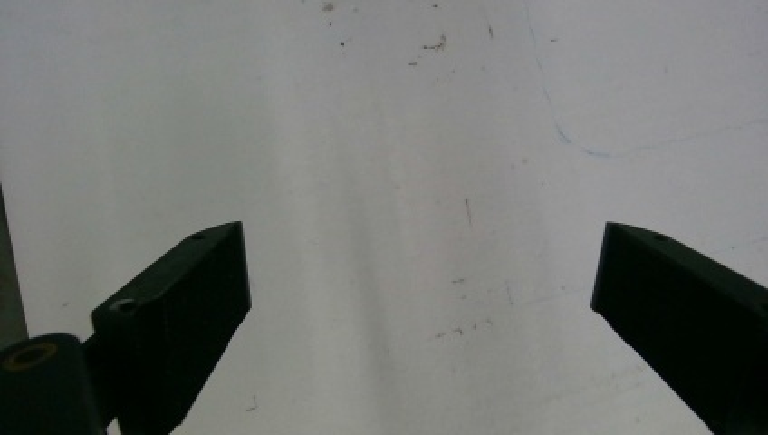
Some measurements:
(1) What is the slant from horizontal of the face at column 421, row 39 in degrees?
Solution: 0
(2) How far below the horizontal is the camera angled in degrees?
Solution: 83
